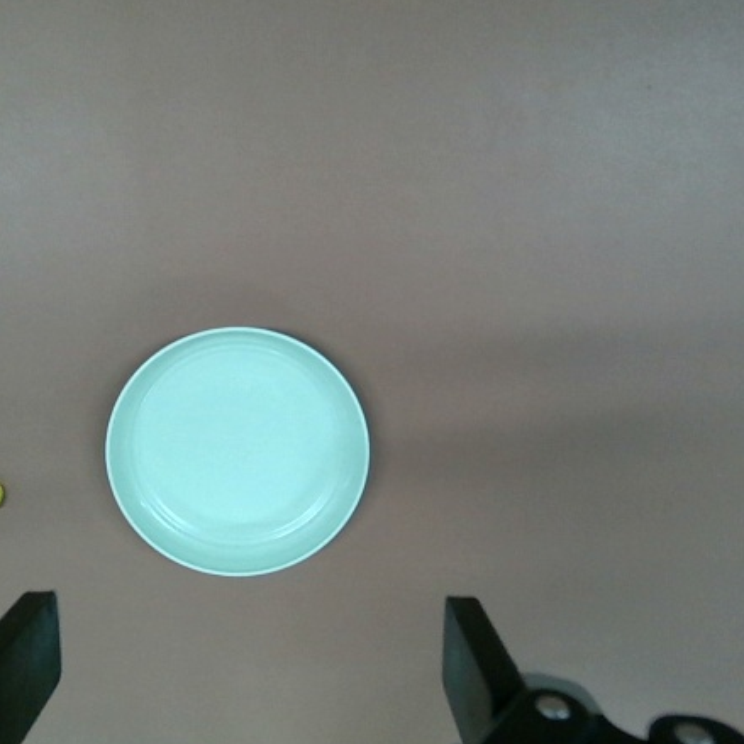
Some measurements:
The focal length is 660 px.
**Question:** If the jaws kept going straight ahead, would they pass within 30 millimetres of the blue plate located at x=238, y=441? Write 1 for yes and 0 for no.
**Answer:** 0

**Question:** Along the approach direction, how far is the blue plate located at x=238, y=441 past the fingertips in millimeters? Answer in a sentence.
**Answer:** To be level with the blue plate located at x=238, y=441, the gripper must still advance 351 millimetres.

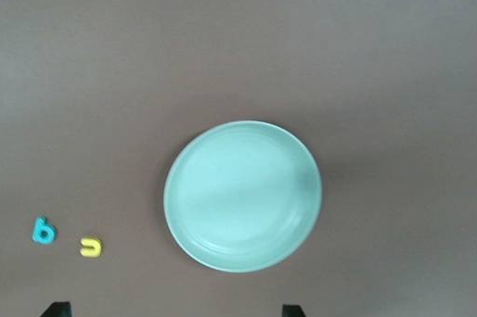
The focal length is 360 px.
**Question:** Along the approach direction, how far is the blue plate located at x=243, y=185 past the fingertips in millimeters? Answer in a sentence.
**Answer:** To be level with the blue plate located at x=243, y=185, the gripper must still advance 305 millimetres.

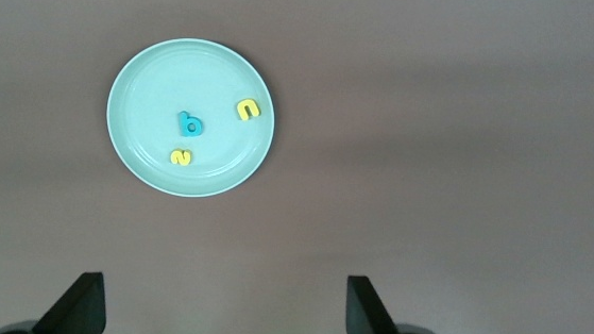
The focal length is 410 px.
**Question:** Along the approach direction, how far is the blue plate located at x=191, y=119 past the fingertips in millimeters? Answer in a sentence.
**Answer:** To be level with the blue plate located at x=191, y=119, the gripper must still advance 351 millimetres.

